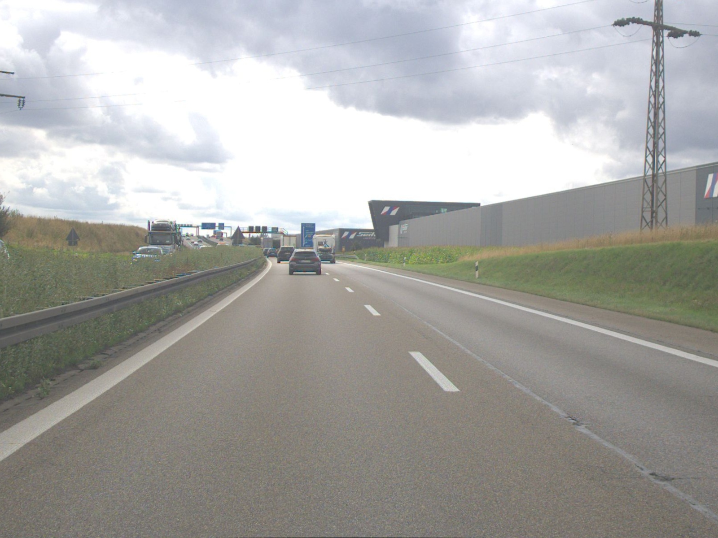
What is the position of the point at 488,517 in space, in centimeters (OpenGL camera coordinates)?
(72, -139, -864)

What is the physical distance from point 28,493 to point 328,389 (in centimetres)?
716

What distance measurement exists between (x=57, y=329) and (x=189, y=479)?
8.05 m

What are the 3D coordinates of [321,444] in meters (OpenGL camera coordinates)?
(-0.29, -1.35, -11.88)

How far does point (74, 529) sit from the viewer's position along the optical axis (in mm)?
8345

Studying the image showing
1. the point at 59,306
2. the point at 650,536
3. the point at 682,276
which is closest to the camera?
the point at 650,536

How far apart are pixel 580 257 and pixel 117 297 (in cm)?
4515

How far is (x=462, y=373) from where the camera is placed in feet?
60.3

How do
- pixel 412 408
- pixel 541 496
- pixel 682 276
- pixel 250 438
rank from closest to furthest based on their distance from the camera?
1. pixel 541 496
2. pixel 250 438
3. pixel 412 408
4. pixel 682 276

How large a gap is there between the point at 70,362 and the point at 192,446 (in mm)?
6995

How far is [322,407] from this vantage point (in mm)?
14449

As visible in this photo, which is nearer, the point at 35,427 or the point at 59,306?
the point at 35,427

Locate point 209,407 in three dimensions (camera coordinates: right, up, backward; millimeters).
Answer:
(-1403, -1293, -14408)

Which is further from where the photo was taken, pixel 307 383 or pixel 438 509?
pixel 307 383

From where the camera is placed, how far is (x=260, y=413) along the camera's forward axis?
14.1m

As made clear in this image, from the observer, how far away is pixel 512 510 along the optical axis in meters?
8.87

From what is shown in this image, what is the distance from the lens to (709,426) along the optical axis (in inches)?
520

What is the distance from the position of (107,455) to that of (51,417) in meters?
2.54

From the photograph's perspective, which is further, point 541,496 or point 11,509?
point 541,496

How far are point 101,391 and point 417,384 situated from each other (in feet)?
11.3

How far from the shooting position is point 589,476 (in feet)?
33.4

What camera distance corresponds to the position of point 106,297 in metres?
23.1

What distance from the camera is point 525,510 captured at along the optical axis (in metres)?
8.87
